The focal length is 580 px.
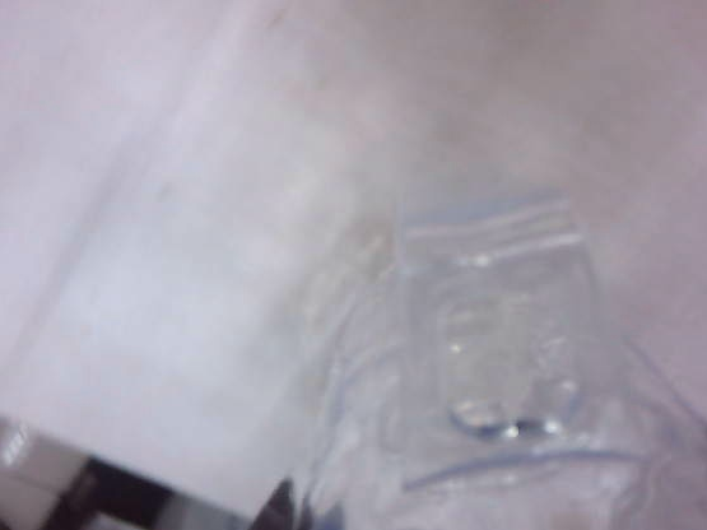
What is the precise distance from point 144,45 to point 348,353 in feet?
0.30

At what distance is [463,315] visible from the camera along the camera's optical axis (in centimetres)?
16.1

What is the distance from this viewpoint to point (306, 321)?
0.15m

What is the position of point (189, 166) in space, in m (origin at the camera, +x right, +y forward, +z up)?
(-0.038, 0.134, 0.023)

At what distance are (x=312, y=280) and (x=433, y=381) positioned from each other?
0.157 ft

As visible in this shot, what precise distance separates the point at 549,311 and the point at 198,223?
98 millimetres

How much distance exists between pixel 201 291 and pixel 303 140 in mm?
45

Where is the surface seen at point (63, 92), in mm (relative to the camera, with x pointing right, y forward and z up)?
(-63, 126, 37)

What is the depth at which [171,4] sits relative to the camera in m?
0.12

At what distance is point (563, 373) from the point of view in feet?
0.55

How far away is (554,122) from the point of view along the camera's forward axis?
0.457 feet

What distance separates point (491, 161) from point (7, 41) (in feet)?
0.36

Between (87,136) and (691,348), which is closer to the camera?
(87,136)

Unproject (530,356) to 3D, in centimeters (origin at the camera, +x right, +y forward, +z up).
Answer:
(5.1, 16.7, -2.6)

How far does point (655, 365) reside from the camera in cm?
16.7

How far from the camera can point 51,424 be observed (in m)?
0.15

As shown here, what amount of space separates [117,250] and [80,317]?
2.0 cm

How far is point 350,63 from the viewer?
0.13 metres

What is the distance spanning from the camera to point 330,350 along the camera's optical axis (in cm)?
15.5
